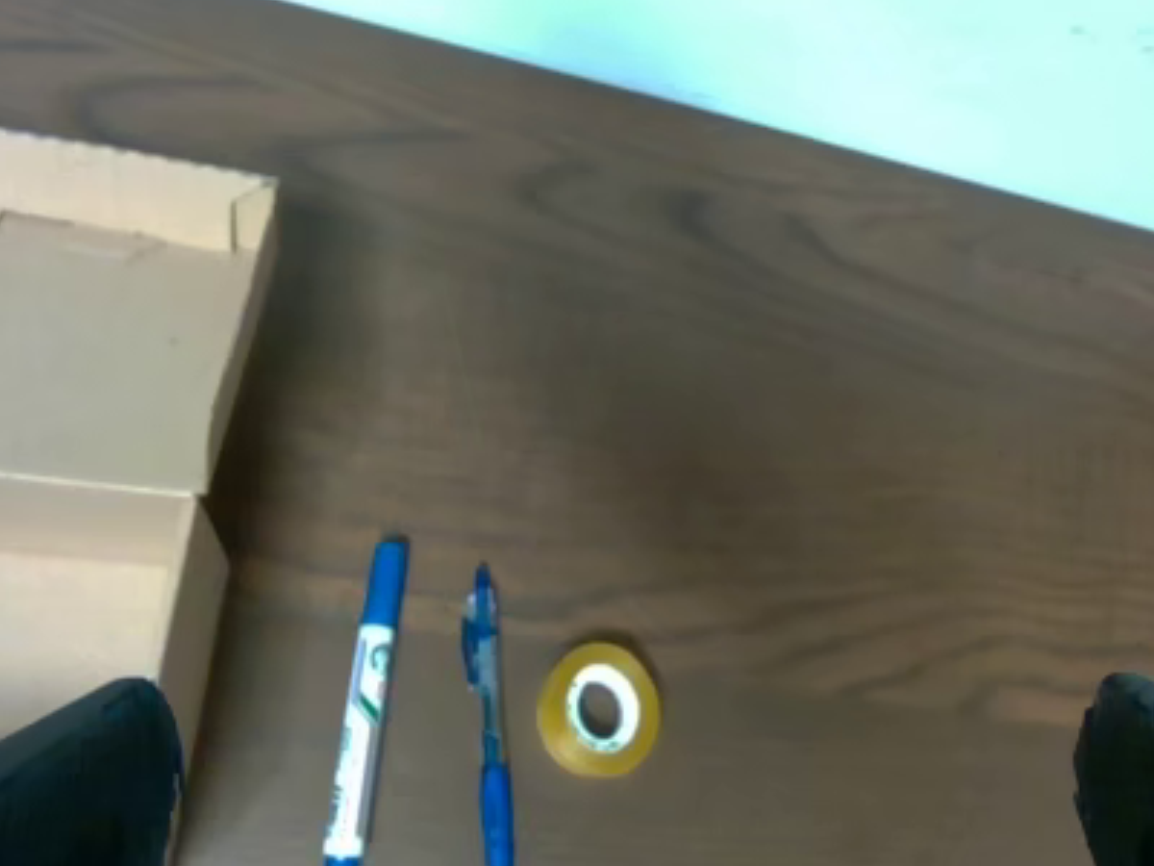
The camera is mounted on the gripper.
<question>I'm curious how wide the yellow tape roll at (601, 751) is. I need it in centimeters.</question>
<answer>Approximately 5.5 centimeters.</answer>
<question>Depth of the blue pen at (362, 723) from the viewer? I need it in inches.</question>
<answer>It's roughly 15.6 inches from the lens.</answer>
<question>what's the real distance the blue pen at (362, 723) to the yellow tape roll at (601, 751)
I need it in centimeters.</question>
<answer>Best guess: 10.5 centimeters.</answer>
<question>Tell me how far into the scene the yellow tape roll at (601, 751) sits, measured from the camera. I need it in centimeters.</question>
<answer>Approximately 41.5 centimeters.</answer>
